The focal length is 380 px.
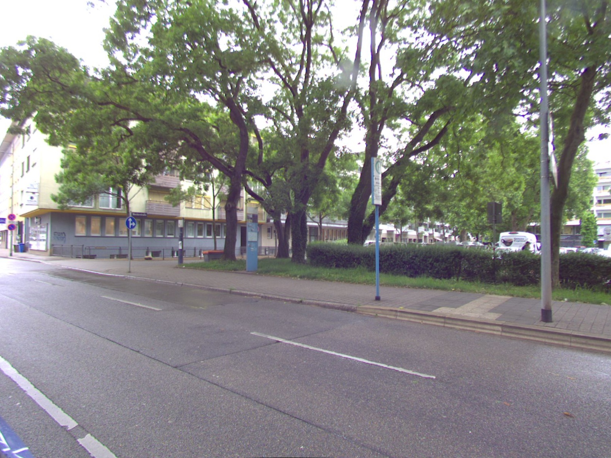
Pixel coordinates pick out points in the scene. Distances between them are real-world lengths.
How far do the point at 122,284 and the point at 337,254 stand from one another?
855 cm

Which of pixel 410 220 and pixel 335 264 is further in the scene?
pixel 410 220

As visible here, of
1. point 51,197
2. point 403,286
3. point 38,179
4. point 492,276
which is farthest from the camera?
point 38,179

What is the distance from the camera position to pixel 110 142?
2063 cm

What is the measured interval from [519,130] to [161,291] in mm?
11269

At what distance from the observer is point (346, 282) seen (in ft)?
42.4

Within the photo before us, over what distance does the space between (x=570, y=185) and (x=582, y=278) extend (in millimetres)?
43496

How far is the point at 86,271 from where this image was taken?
1934cm

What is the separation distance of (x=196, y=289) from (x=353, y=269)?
18.7ft

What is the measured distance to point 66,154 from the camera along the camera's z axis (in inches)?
1025

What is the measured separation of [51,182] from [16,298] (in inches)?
1007

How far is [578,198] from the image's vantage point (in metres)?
50.1

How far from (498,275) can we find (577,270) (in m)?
2.28

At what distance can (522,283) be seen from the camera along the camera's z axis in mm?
12374

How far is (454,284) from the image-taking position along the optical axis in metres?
11.9

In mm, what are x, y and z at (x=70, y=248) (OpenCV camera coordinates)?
(-20463, 1631, 32362)

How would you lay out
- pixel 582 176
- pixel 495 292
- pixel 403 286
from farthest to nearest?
1. pixel 582 176
2. pixel 403 286
3. pixel 495 292

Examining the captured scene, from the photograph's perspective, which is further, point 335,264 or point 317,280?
point 335,264

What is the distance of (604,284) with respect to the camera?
36.6 ft

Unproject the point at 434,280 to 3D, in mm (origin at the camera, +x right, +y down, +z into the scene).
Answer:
(3907, 1528, 11722)

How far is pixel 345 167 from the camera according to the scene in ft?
76.4

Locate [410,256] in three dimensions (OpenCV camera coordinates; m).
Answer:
(3.93, 1.01, 14.51)

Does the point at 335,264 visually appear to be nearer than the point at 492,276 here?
No
